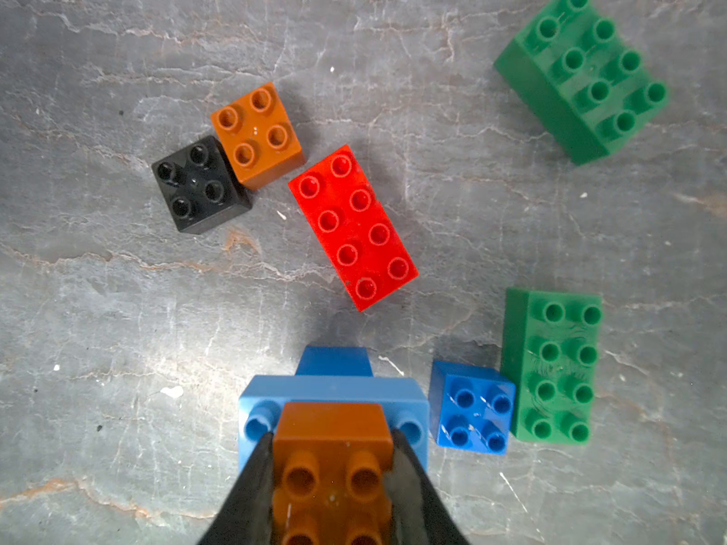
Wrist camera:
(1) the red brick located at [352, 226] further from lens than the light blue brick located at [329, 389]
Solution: Yes
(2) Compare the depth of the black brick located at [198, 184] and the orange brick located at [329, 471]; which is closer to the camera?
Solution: The orange brick
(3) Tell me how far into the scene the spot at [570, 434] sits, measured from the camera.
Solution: 14.4 cm
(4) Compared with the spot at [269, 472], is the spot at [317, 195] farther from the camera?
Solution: Yes
